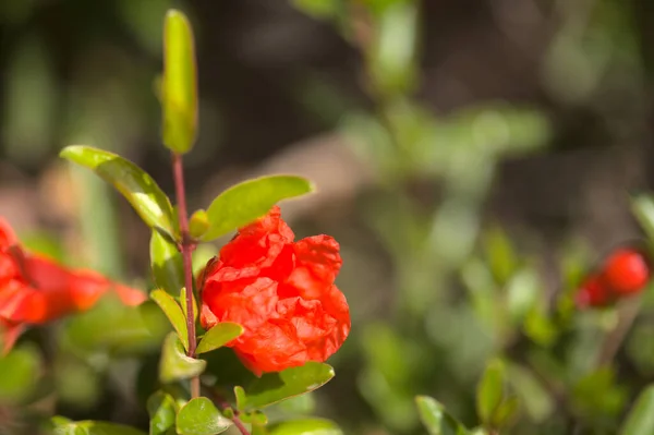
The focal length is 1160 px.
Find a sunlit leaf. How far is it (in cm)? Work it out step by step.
Pixel: (179, 84)
Opposite edges: (178, 11), (180, 153)
Size in the image = √((180 - 178)² + (153 - 11)²) = 142 px
Physical size ≈ 3.0 cm
Depth = focal length · physical size / size in the image = 1160 · 3.0 / 142 = 24.5 cm
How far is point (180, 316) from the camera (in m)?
0.26
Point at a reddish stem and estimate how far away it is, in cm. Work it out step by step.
Pixel: (185, 257)
Opposite edges: (174, 153), (196, 395)
Size in the image = √((196 - 174)² + (395 - 153)²) = 243 px
Physical size ≈ 5.4 cm
Depth = focal length · physical size / size in the image = 1160 · 5.4 / 243 = 25.8 cm
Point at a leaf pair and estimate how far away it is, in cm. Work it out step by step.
Pixel: (160, 206)
Opposite edges: (60, 154), (311, 191)
Size in the image = √((311 - 60)² + (191 - 154)²) = 254 px
Physical size ≈ 5.7 cm
Depth = focal length · physical size / size in the image = 1160 · 5.7 / 254 = 26.0 cm
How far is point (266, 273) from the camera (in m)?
0.27
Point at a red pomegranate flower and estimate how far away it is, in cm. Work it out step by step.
Pixel: (276, 295)
Opposite edges: (237, 234), (322, 361)
Size in the image = √((322 - 237)² + (361 - 234)²) = 153 px
Physical size ≈ 3.5 cm
Depth = focal length · physical size / size in the image = 1160 · 3.5 / 153 = 26.5 cm
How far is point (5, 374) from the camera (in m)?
0.31
